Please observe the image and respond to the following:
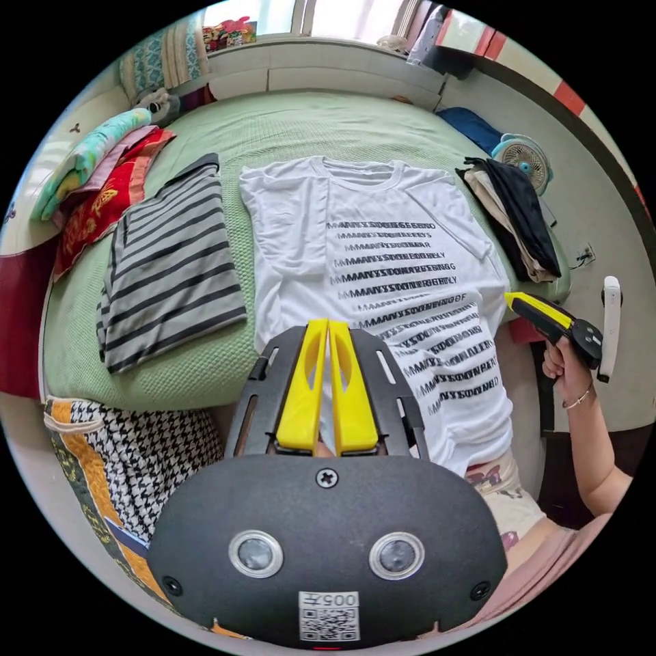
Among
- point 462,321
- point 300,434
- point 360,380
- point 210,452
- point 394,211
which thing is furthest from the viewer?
point 210,452

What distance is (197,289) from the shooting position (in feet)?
0.790

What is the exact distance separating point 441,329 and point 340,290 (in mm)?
167

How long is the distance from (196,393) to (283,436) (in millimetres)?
279

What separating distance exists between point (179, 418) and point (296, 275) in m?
0.483

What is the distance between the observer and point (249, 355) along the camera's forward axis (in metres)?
0.258

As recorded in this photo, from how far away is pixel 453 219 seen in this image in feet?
1.136

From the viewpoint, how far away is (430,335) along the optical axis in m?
0.264

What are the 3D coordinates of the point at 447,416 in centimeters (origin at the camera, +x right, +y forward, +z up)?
(15.6, 21.2, -11.3)

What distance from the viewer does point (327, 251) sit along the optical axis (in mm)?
294

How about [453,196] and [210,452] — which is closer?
[453,196]

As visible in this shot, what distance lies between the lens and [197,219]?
9.49 inches

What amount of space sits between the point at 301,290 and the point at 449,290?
10.04 inches

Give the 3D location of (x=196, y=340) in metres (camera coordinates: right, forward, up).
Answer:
(-0.198, 0.243, -0.014)

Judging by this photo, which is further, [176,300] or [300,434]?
[176,300]

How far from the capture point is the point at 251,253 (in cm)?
27.8

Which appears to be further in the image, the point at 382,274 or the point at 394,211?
the point at 394,211

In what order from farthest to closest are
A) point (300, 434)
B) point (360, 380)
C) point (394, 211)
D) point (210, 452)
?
point (210, 452) → point (394, 211) → point (360, 380) → point (300, 434)

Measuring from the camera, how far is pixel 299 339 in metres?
0.104

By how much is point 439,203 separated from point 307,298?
15.74 inches

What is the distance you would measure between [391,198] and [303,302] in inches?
11.80

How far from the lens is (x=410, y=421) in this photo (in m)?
0.068

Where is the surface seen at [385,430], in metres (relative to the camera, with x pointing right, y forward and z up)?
(0.021, 0.065, -0.037)
